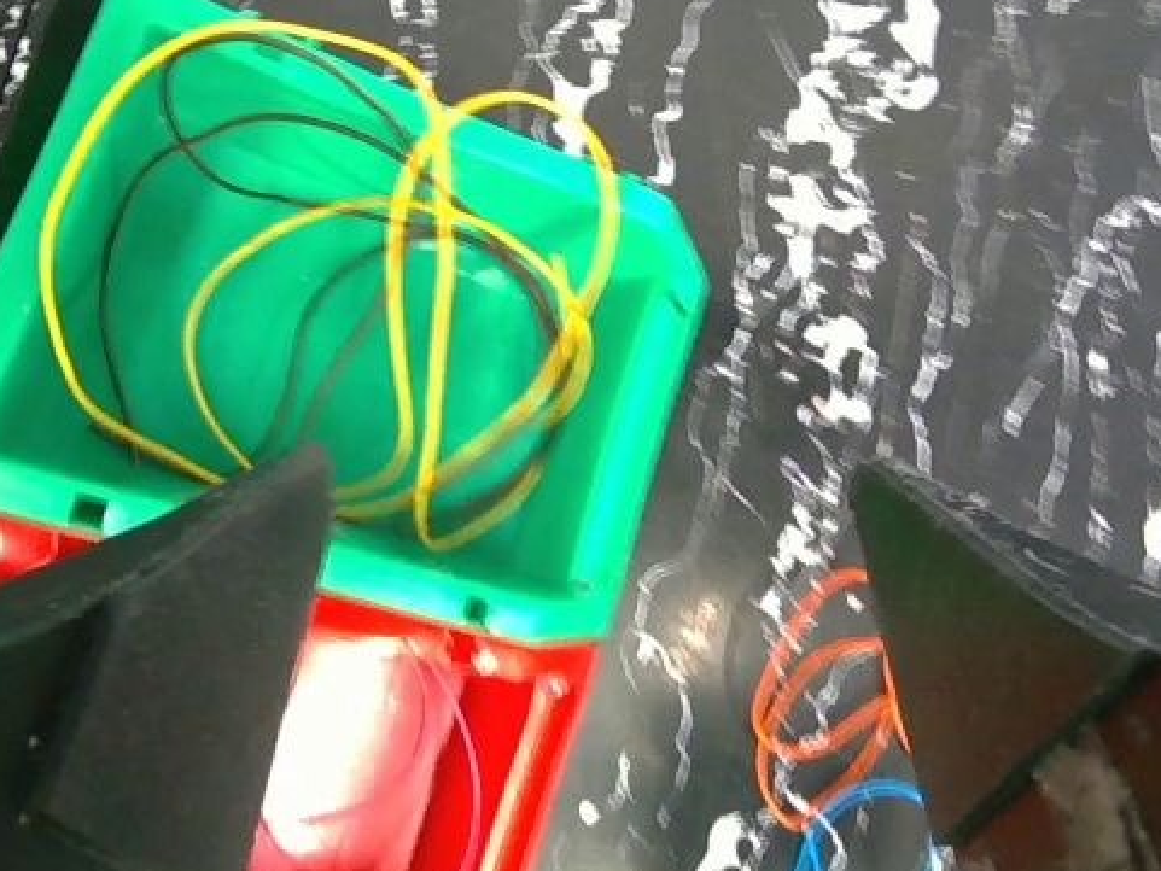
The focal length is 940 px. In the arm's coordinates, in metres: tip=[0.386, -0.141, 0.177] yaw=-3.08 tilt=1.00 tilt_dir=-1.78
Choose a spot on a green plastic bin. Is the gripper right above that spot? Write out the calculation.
Green plastic bin: pixel (8, 445)
Where the gripper would land: (409, 452)
Error right in the image ≈ -0.099 m
Error up in the image ≈ 0.003 m
Image right, in the arm's axes = (cos(yaw), sin(yaw)) = (cos(-3.08), sin(-3.08)) = (-0.998, -0.062)
Image up, in the arm's axes = (-sin(yaw), cos(yaw)) = (0.062, -0.998)
Move = error right × image right + error up × image up = -0.099 × (-0.998, -0.062) + 0.003 × (0.062, -0.998) = (0.099, 0.003) m
Target = tip + move = (0.386, -0.141) + (0.099, 0.003) = (0.485, -0.138) m
Length of the move = √(0.099² + 0.003²) = 0.099 m
Lined up (within 0.02 m)? 0.099 ≥ 0.02, so no
